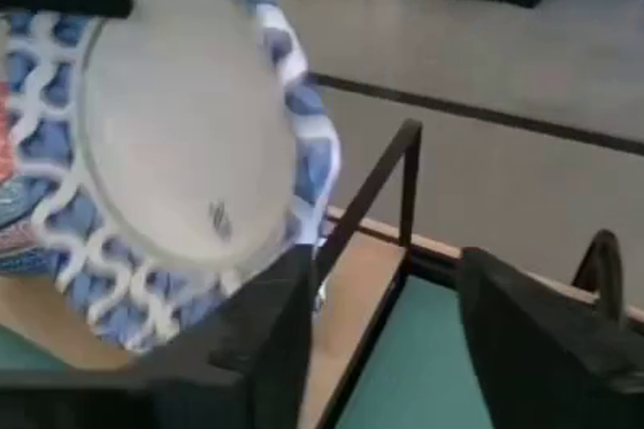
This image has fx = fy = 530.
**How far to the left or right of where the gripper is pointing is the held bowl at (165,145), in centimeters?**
About 9.7 cm left.

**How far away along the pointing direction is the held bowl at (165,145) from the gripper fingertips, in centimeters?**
Looks like 14.8 cm.

